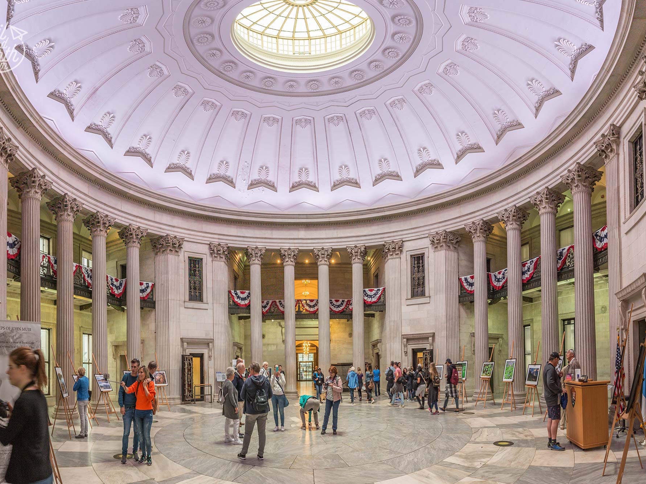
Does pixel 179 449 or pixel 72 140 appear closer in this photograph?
pixel 179 449

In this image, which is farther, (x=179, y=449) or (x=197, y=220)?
(x=197, y=220)

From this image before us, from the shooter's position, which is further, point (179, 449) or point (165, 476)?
point (179, 449)

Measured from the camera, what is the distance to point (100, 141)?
82.9 ft

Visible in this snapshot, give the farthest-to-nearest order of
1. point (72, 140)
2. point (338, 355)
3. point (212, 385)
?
1. point (338, 355)
2. point (212, 385)
3. point (72, 140)

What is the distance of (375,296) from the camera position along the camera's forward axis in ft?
108

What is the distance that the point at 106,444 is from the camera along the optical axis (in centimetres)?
1370

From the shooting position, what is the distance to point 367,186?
32.2 meters

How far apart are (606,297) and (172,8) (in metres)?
21.8

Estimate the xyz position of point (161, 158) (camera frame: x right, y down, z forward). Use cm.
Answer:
(-804, -415, 2855)

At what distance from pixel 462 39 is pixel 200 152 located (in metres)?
14.0

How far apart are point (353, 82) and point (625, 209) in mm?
14733

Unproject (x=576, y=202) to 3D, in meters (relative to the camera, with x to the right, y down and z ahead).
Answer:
(8.97, -1.41, 20.64)

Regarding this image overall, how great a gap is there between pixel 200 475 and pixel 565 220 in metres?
23.1

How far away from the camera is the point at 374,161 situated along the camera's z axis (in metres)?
31.3

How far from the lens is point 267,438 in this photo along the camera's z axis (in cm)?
1441

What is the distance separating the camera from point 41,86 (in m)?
20.7

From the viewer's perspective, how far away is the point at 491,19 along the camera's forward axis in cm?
2200

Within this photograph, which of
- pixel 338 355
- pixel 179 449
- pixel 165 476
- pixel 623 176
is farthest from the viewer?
pixel 338 355

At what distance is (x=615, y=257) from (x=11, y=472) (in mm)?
16613

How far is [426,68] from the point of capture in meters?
25.9

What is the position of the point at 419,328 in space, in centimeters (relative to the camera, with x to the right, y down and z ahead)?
(498, 446, 3004)

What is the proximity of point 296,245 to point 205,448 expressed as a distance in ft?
66.3
